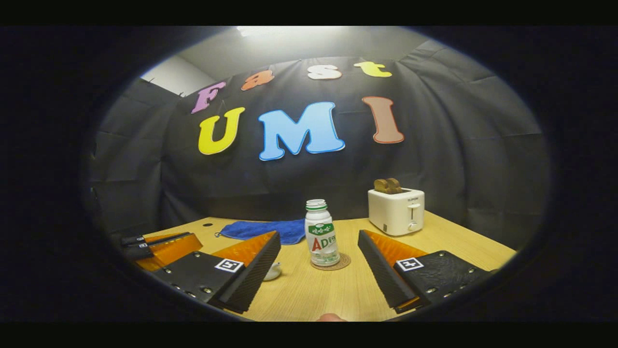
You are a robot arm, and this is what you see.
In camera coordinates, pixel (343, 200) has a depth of twenty-four inches.
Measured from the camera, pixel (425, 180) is twenty-one inches away.
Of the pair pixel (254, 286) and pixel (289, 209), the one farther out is pixel (289, 209).
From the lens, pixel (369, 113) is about twenty-one inches away.
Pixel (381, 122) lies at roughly twenty-one inches from the camera.
